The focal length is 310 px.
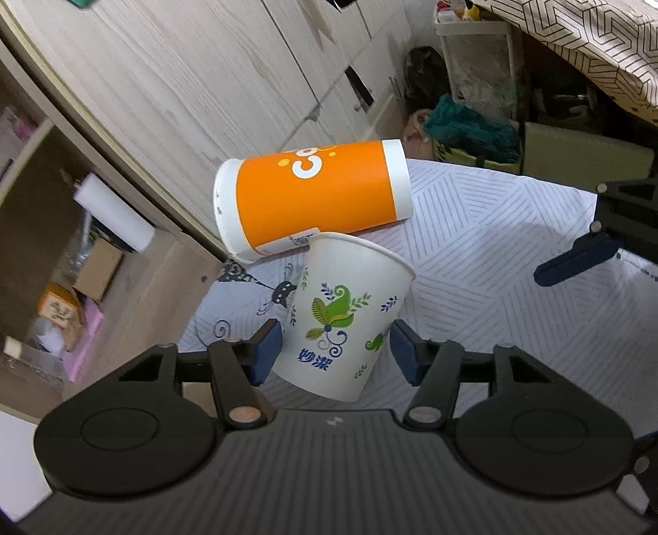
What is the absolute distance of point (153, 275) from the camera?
46.2 centimetres

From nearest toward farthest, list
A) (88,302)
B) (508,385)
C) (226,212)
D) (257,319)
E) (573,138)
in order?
(508,385)
(226,212)
(257,319)
(88,302)
(573,138)

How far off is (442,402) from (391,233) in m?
0.17

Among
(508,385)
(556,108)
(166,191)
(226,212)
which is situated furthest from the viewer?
(556,108)

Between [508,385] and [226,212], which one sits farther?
[226,212]

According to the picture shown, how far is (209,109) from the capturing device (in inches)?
16.99

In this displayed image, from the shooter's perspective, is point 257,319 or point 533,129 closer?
point 257,319

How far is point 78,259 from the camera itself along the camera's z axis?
47.4 cm

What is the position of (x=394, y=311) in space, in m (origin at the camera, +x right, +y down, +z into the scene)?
(0.028, 0.026, 0.139)

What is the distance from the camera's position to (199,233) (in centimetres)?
49.8

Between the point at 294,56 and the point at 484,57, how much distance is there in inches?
21.37

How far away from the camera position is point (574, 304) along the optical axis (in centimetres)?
15.1

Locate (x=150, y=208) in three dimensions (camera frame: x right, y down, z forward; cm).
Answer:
(-32.0, -7.9, 46.3)

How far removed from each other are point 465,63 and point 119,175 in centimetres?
89.6

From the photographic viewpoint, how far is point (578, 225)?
0.575 ft

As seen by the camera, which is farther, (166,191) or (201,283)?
(201,283)

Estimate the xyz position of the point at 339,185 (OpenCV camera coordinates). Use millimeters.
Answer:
(3, -45, 198)

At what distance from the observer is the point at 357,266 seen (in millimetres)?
128

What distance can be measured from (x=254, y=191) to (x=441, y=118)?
758 millimetres

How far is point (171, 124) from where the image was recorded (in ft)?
1.27

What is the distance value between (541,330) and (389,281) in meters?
0.11

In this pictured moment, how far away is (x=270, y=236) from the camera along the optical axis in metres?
0.21

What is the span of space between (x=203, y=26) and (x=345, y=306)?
0.50 meters
